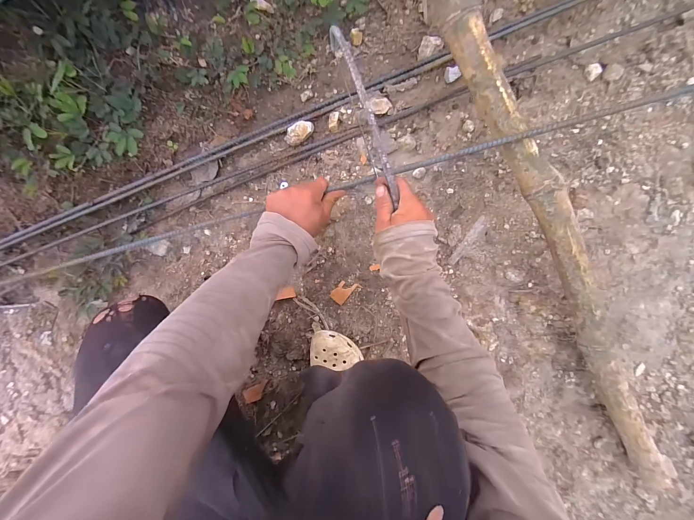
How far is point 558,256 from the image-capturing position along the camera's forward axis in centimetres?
47.2

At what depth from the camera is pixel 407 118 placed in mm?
552

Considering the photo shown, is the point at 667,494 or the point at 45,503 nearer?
the point at 45,503

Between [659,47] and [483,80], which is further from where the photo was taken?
[659,47]

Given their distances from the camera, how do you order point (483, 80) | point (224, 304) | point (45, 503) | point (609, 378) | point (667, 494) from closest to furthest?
point (45, 503), point (224, 304), point (483, 80), point (609, 378), point (667, 494)

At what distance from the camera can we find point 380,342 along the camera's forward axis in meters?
0.609

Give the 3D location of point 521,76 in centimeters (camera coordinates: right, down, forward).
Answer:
(33.2, -35.0, 55.4)

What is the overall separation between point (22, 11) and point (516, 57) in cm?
84.5

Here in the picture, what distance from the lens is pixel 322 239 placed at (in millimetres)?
594

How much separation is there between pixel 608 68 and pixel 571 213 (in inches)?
13.45

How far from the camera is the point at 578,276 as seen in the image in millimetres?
469

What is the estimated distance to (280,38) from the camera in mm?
526

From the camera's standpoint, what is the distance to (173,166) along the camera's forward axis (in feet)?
1.934

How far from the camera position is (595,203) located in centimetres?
56.1

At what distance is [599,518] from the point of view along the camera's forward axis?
0.606 m

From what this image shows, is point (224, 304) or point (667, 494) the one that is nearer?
point (224, 304)

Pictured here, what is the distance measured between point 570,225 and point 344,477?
0.465 m

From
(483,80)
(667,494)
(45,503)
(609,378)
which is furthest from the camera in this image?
(667,494)

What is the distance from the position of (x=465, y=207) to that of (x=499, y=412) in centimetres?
38.0

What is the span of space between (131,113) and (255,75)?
23.6cm

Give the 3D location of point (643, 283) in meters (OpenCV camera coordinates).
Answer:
(0.577, 0.046, 0.567)

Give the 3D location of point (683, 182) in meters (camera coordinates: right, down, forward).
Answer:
(0.623, -0.144, 0.539)

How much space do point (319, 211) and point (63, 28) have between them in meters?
0.519
